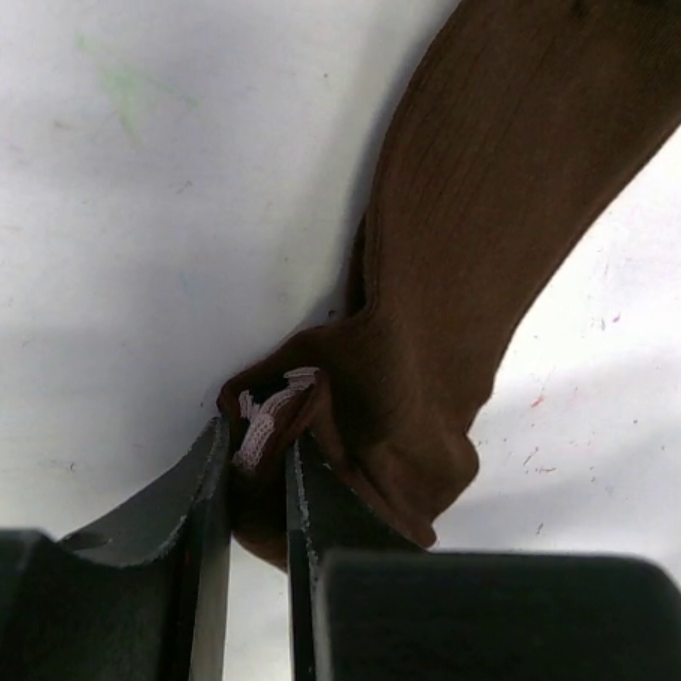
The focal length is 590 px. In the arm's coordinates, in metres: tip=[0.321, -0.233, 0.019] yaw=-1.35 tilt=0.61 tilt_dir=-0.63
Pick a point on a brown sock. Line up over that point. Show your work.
Brown sock: pixel (537, 105)
Going straight down, the gripper lands at: (264, 433)
Offset right in the image ≈ 0.077 m
Offset up in the image ≈ 0.075 m
Image right, in the arm's axes = (cos(yaw), sin(yaw)) = (cos(-1.35), sin(-1.35)) = (0.219, -0.976)
Image up, in the arm's axes = (-sin(yaw), cos(yaw)) = (0.976, 0.219)
Move = offset right · image right + offset up · image up = 0.077 · (0.219, -0.976) + 0.075 · (0.976, 0.219) = (0.090, -0.059) m
Goal = tip + move = (0.321, -0.233) + (0.090, -0.059) = (0.411, -0.292) m
Distance to move = √(0.090² + (-0.059)²) = 0.108 m
Lined up before moving (within 0.02 m)? 0.108 ≥ 0.02, so no
